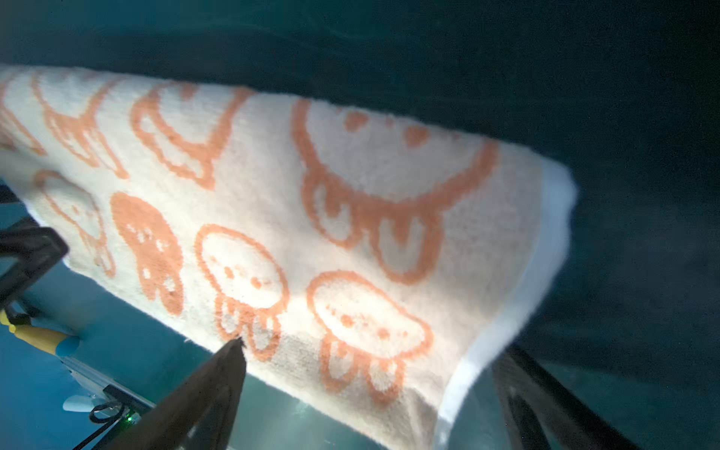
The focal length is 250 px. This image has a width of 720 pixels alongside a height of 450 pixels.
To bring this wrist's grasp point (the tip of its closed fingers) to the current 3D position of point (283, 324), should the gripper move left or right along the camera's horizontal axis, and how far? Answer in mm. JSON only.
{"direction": "left", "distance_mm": 36}

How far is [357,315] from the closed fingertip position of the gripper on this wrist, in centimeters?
1.4

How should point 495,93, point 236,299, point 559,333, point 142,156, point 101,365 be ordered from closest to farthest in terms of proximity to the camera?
point 495,93 → point 559,333 → point 142,156 → point 236,299 → point 101,365

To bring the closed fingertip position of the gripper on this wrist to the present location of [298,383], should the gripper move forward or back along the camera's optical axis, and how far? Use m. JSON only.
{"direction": "forward", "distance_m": 0.033}

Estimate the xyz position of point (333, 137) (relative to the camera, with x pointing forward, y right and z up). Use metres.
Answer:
(0.077, -0.008, 0.021)

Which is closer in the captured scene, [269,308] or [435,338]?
[435,338]

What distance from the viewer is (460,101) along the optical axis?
0.066m

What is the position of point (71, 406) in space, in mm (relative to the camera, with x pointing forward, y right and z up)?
(512, -587, -370)

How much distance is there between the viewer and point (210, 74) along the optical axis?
8.8 cm

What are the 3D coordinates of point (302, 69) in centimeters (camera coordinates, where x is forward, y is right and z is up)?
(7.8, -1.8, 4.1)

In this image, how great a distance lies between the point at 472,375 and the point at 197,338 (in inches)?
6.30

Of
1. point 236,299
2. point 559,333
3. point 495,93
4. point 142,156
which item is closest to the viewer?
point 495,93

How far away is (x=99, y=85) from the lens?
9.9 cm

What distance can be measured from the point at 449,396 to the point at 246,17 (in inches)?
5.63

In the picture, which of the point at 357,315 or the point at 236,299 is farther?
the point at 236,299

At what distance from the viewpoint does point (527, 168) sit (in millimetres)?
65

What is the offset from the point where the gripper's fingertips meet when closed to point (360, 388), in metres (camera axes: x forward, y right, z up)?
(0.020, 0.001, -0.025)

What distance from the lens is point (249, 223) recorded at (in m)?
0.102

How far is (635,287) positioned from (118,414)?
2.001 ft

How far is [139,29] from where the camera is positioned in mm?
91

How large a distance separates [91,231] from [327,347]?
165mm

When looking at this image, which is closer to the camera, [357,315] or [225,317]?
[357,315]

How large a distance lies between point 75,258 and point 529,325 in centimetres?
28.6

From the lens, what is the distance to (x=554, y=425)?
0.065m

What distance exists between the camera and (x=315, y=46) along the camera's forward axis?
7.3 centimetres

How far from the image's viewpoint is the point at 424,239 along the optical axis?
76mm

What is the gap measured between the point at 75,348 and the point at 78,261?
323 mm
